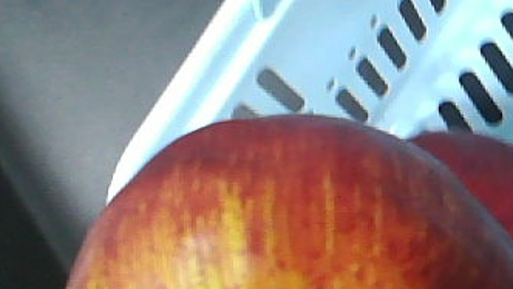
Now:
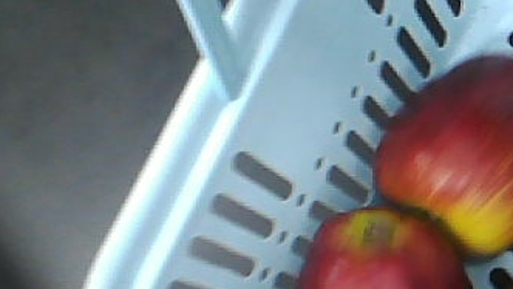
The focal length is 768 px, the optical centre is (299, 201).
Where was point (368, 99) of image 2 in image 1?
[385, 30]
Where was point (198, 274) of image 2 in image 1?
hidden
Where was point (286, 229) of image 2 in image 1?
hidden
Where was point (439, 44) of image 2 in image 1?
out of view
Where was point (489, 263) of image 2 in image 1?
hidden
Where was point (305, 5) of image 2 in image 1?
out of view
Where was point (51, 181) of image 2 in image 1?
[59, 53]
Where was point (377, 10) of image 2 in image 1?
out of view
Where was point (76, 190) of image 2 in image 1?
[83, 66]
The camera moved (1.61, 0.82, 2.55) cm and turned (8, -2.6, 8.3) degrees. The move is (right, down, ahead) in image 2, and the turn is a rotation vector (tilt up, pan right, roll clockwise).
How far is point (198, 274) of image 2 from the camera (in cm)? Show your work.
Same point in image 1: hidden, so can't triangulate
Depth ≈ 26.1 cm
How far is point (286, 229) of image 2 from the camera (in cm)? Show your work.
Same point in image 1: hidden, so can't triangulate
Depth ≈ 29.6 cm
